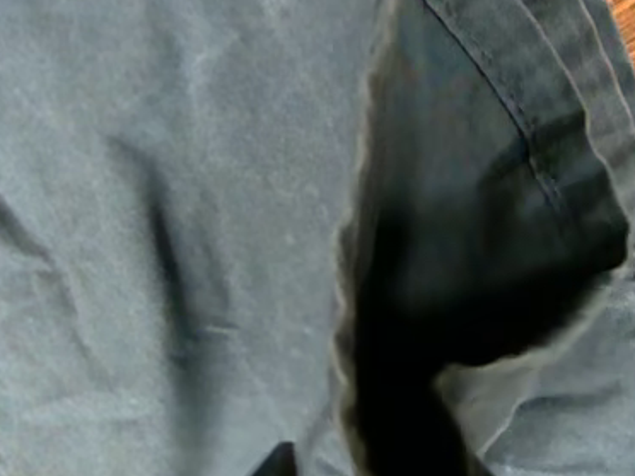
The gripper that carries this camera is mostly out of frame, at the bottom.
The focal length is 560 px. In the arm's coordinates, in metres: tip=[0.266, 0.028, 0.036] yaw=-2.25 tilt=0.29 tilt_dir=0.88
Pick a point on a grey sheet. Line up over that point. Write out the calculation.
Grey sheet: at (101, 108)
Where the gripper would land: (430, 351)
Gap right in the picture ≈ -0.081 m
Gap up in the picture ≈ 0.051 m
Picture right, in the arm's axes = (cos(yaw), sin(yaw)) = (cos(-2.25), sin(-2.25)) = (-0.628, -0.778)
Picture up, in the arm's axes = (-sin(yaw), cos(yaw)) = (0.778, -0.628)
Move = gap right * picture right + gap up * picture up = -0.081 * (-0.628, -0.778) + 0.051 * (0.778, -0.628) = (0.091, 0.031) m
Target = tip + move = (0.266, 0.028) + (0.091, 0.031) = (0.357, 0.059) m
Length of the move = sqrt(0.091^2 + 0.031^2) = 0.096 m
Lined up before moving (within 0.02 m)? 0.096 >= 0.02, so no
